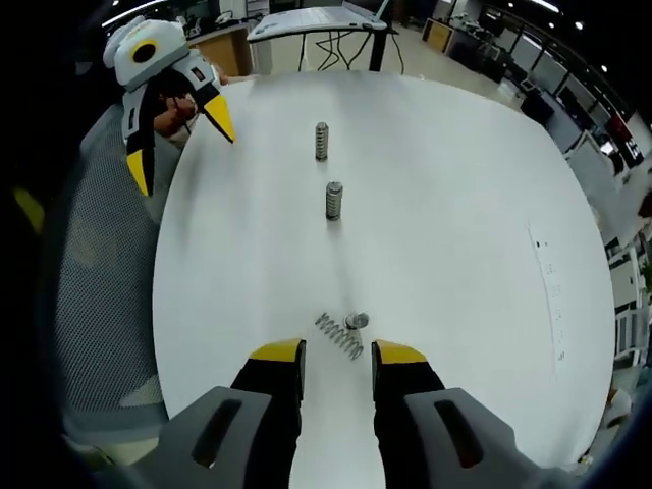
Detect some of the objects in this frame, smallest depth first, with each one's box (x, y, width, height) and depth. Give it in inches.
1. metal bolt: [344, 313, 25, 17]; 5.9 in
2. metal spring: [326, 181, 17, 39]; 7.4 in
3. metal spring: [315, 313, 49, 48]; 7.6 in
4. metal spring: [315, 122, 14, 39]; 9.4 in

